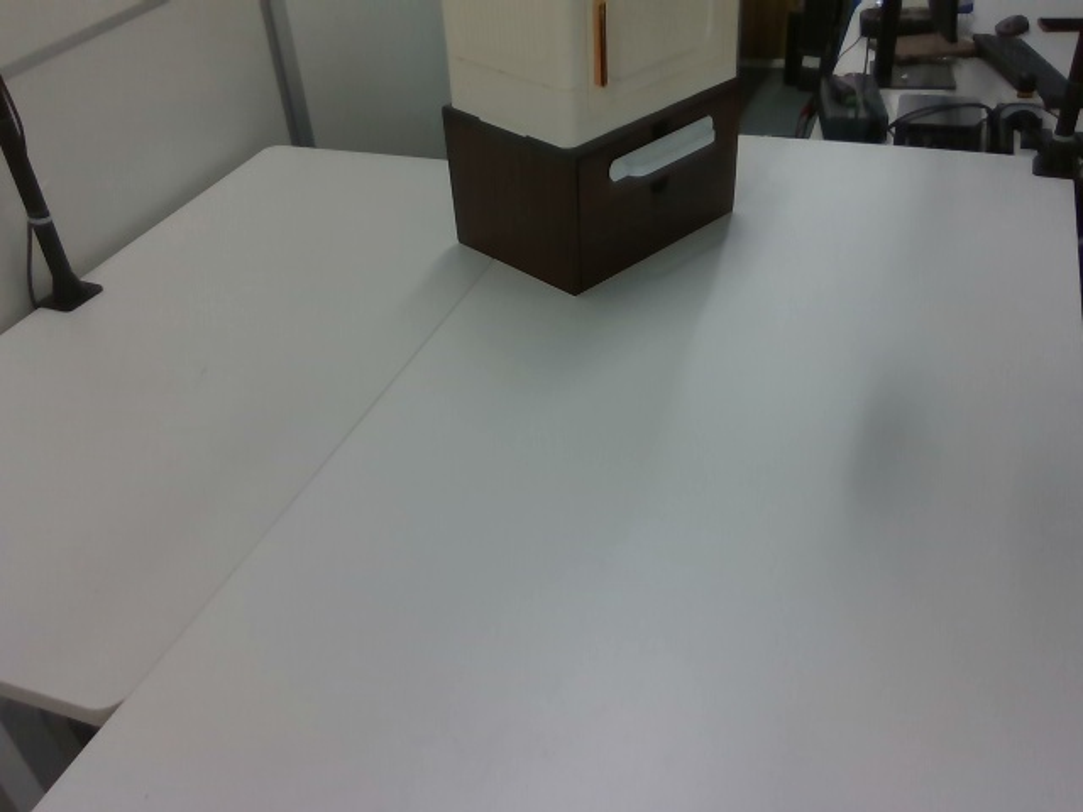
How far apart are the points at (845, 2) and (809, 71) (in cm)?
7.0
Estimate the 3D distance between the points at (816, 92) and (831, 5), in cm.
8.9
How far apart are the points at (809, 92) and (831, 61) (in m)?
0.093
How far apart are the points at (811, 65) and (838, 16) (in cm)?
4.9
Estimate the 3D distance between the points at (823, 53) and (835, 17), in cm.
5.5
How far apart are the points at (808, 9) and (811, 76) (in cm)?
6.8
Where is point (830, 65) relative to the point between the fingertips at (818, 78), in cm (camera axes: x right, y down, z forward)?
2.0, -2.4, 3.0
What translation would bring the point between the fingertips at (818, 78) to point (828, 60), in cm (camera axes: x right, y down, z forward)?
1.8, -2.8, 2.8
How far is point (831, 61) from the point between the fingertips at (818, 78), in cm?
4.4
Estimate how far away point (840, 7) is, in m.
0.986
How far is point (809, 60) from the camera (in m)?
0.995
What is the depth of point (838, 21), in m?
0.984
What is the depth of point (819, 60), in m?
0.991
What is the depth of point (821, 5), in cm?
95.3
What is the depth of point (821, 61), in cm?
99.8
